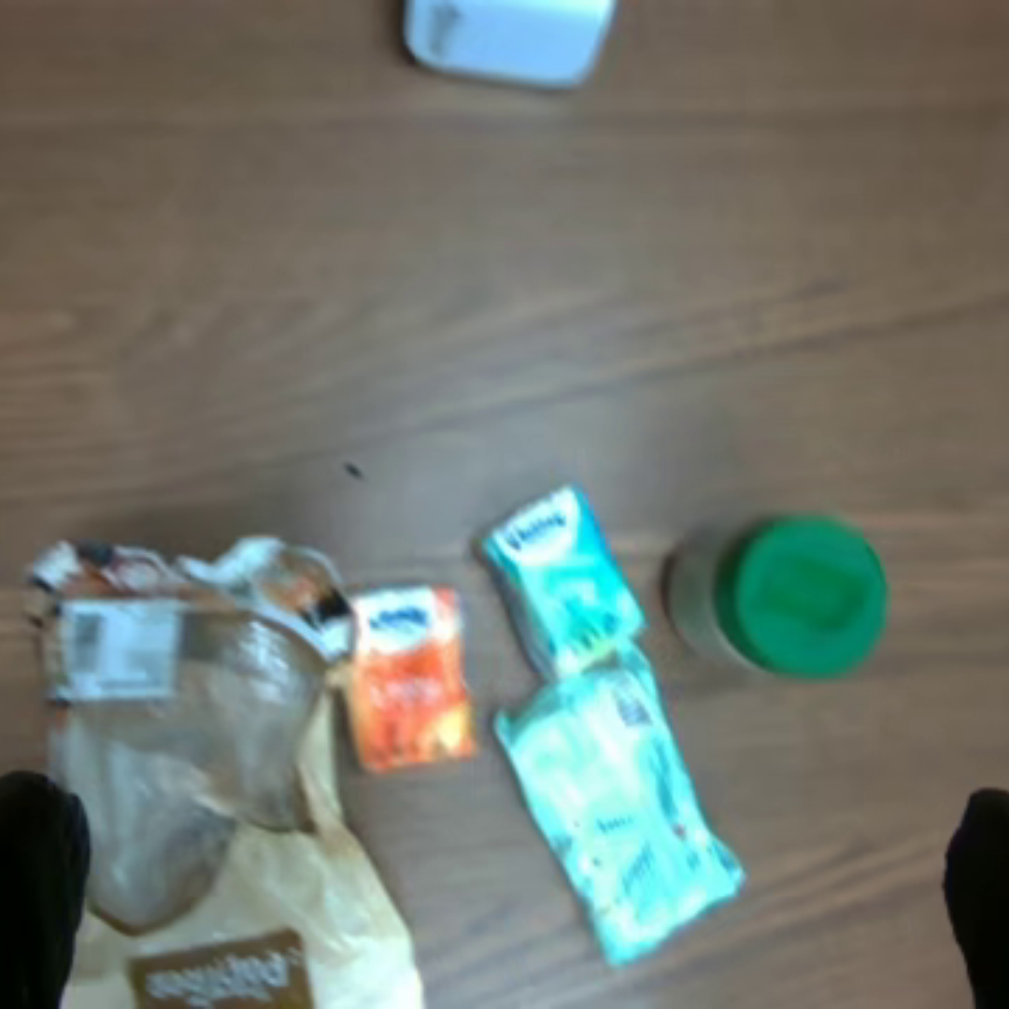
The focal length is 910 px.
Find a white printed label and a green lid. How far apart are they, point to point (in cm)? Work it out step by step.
White printed label: pixel (121, 632), depth ≈ 36.6 cm
Green lid: pixel (800, 575), depth ≈ 36.4 cm
Difference in the image plane ≈ 27.3 cm
Depth difference = 36.6 - 36.4 = 0.2 cm
Distance = √(difference in the image plane² + depth difference²) = √(27.3² + 0.2²) = 27.3 cm
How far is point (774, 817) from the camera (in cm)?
44.2
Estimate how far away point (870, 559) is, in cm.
36.9
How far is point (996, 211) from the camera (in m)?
0.491
